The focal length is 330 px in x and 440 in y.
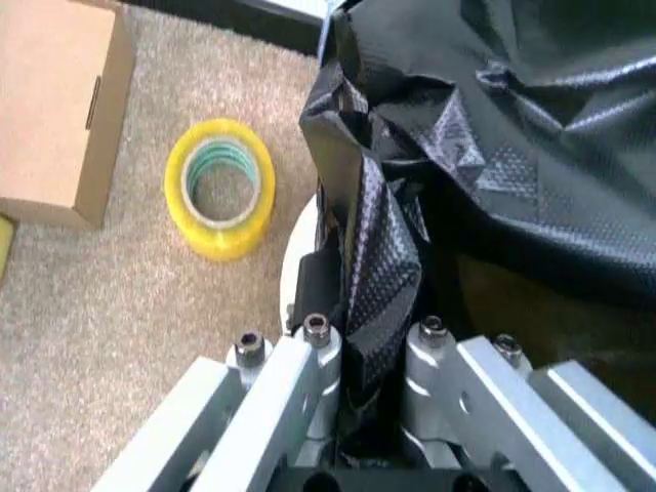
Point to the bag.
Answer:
(492, 134)

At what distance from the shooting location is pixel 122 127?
40.8 cm

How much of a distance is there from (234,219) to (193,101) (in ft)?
0.497

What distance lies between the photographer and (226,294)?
391mm

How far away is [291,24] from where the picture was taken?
1.470 ft

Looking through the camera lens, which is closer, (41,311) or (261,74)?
(41,311)

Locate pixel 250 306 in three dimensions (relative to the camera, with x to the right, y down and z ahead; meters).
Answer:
(-0.089, 0.053, 0.393)

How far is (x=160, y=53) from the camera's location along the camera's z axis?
0.438m

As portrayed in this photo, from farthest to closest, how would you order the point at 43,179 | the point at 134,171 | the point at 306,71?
the point at 306,71 > the point at 134,171 > the point at 43,179

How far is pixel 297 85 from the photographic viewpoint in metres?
0.467

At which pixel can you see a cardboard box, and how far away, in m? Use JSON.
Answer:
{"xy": [57, 108], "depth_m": 0.342}

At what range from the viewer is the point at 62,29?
1.176 feet

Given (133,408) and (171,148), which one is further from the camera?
(171,148)

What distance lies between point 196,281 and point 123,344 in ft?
0.290

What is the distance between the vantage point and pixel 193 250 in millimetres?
394

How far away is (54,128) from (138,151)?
0.084 metres

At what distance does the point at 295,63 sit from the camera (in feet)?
1.553

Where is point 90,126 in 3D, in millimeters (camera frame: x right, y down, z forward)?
(-247, -95, 347)

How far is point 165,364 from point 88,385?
0.073 metres
